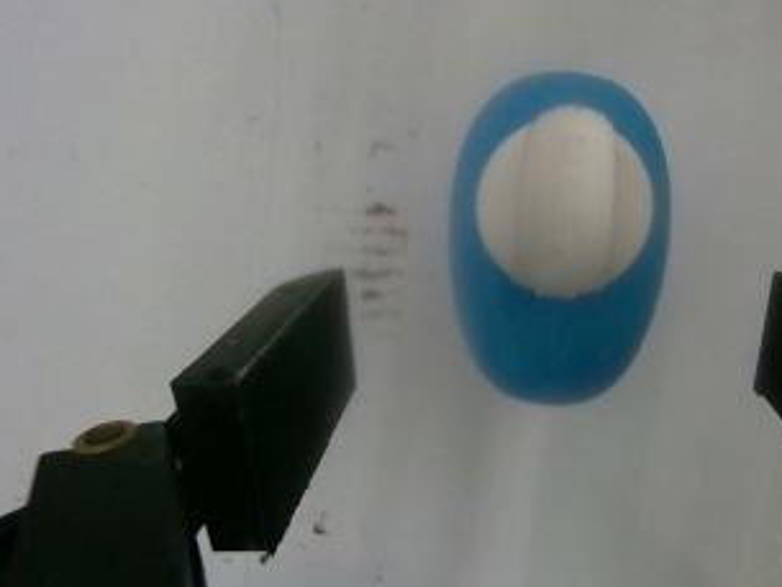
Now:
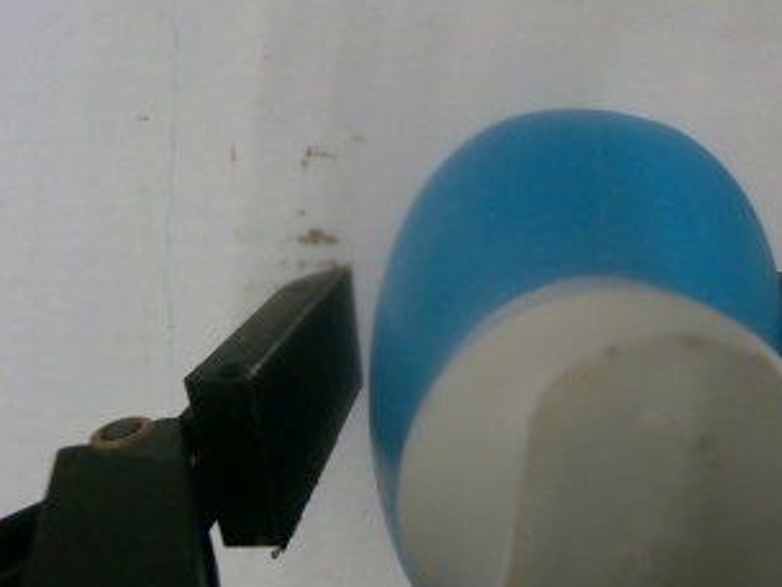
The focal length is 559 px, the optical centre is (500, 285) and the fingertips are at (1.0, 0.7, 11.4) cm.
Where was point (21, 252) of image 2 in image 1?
[153, 221]
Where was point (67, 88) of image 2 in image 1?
[197, 97]
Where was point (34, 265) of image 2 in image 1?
[162, 231]
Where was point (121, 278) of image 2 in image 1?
[228, 241]
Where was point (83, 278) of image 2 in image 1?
[198, 241]
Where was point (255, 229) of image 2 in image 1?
[332, 203]
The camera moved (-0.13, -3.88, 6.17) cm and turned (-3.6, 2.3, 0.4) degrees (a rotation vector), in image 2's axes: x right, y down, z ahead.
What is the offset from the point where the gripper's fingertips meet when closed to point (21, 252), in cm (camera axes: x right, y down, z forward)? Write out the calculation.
Same point in image 1: (153, 221)
Lens distortion: small
With the camera's turn undone = (153, 221) rotated by (3.6, -2.3, -0.4) degrees = (117, 186)
Parallax in x = 117 - 21 = 96 px
Pixels from centre = 117 - 500 = -383 px
Depth = (focal length * move right - pixels from centre * move ahead) / parallax = (559 * (-0.13) - (-383) * 6.17) / 96 = (-72.67 - (-2363.11)) / 96 = 2290.44 / 96 = 23.9 cm
Right of the camera: about -20.7 cm
Down from the camera: about -1.4 cm
From the fingertips = (right, down, depth) - fingertips = (-20.7, -1.4, 23.9) - (1.0, 0.7, 11.4) = (-21.7, -2.1, 12.5) cm
Between the fingers? no
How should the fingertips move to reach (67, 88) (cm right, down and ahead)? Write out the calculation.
Same point in image 1: (197, 97)
Lens distortion: small
With the camera's turn undone = (197, 97) rotated by (3.6, -2.3, -0.4) degrees = (158, 54)
Parallax in x = 158 - 67 = 91 px
Pixels from centre = 158 - 500 = -342 px
Depth = (focal length * move right - pixels from centre * move ahead) / parallax = (559 * (-0.13) - (-342) * 6.17) / 91 = (-72.67 - (-2110.14)) / 91 = 2037.47 / 91 = 22.4 cm
Right of the camera: about -17.6 cm
Down from the camera: about -8.0 cm
From the fingertips = (right, down, depth) - fingertips = (-17.6, -8.0, 22.4) - (1.0, 0.7, 11.4) = (-18.6, -8.7, 11.0) cm
Between the fingers? no
